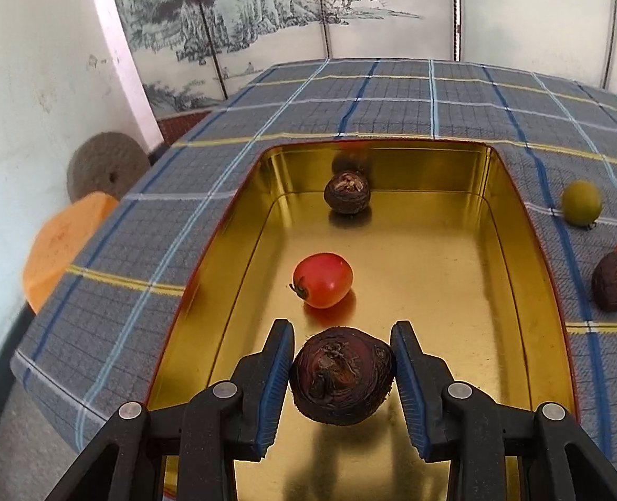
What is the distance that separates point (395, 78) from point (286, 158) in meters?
0.327

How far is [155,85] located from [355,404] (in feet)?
5.510

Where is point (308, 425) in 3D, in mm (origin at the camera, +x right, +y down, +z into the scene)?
(-2, 88, 146)

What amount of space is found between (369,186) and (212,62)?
4.163 feet

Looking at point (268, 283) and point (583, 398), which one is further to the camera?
point (268, 283)

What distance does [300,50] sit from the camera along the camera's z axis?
1040 millimetres

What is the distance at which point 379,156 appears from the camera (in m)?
0.227

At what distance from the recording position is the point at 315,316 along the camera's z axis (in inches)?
7.49

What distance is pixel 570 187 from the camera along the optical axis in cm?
18.5

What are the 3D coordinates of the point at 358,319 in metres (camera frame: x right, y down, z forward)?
(0.029, 0.040, 0.184)

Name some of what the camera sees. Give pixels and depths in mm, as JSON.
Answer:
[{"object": "gold tin", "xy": [444, 183], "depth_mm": 230}]

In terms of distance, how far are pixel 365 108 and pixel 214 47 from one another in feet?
3.584

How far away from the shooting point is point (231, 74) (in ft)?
3.915

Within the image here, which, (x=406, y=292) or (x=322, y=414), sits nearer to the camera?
(x=322, y=414)

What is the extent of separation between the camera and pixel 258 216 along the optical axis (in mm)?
229

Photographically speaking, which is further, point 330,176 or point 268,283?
point 330,176

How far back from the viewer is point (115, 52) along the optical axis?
1179 millimetres

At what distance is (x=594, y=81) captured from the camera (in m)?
0.569
